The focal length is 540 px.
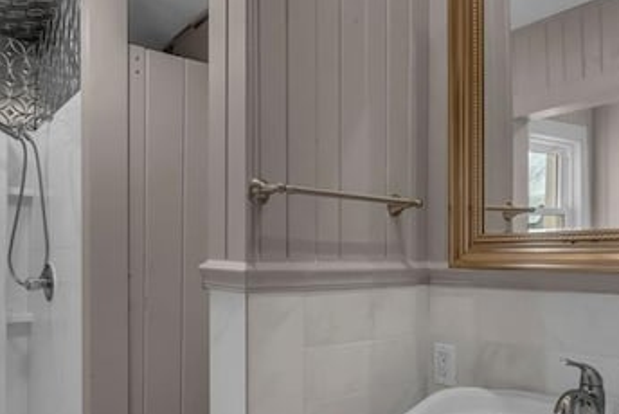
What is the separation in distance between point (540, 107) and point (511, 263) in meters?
0.34

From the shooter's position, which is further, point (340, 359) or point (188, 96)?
point (188, 96)

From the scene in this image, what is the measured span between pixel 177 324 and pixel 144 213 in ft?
1.52

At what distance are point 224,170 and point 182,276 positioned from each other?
1.15 m

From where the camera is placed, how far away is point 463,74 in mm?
1351

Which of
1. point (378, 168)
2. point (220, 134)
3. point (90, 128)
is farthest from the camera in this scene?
point (90, 128)

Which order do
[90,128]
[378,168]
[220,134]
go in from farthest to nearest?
[90,128]
[378,168]
[220,134]

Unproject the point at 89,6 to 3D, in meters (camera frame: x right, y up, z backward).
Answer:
(-0.81, 0.73, -2.00)

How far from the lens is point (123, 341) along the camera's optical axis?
1.93m

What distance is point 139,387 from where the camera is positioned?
6.47ft

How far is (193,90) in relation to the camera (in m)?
2.22

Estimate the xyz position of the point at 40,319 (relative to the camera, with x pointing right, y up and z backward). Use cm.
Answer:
(-125, -52, -237)

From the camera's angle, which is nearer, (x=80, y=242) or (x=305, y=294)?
(x=305, y=294)

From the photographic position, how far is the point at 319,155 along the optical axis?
1.18 meters

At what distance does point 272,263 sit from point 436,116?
0.62 m

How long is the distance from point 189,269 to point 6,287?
99cm

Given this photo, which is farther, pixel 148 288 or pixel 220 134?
pixel 148 288

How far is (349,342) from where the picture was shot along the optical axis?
3.91ft

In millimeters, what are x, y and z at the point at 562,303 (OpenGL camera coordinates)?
(522, -207, -1172)

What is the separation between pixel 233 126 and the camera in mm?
1078

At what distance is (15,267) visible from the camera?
2.44 m

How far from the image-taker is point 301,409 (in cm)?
107

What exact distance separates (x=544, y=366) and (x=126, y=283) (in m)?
1.43
